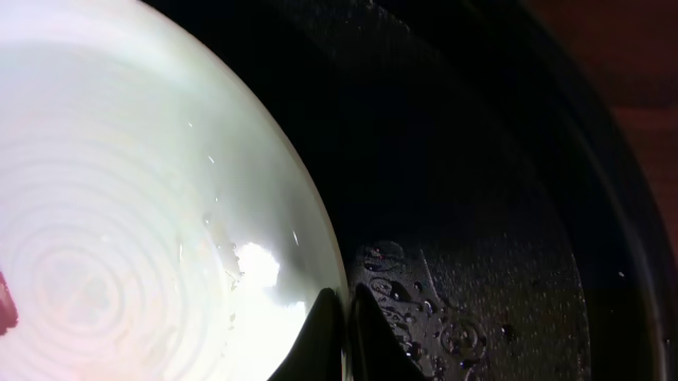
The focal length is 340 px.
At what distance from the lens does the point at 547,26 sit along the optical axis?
10.5 cm

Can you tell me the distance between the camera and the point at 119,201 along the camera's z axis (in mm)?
113

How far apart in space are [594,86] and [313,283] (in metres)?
0.110

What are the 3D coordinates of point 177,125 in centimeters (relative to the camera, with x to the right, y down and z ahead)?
(-5.0, -2.0, 10.8)

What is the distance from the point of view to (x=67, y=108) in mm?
109

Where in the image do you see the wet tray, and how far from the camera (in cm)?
(477, 213), 11.3 cm

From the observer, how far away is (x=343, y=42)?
10.6cm

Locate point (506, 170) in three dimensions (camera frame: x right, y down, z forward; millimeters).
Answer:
(55, -6, 110)

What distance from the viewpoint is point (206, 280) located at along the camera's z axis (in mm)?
115

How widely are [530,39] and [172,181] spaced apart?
4.76 inches

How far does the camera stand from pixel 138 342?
0.120m

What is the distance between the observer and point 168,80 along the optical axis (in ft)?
0.349

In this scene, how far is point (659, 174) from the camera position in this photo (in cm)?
11.3

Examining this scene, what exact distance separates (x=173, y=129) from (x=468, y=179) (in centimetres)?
9.6

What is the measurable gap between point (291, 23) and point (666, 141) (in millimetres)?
127
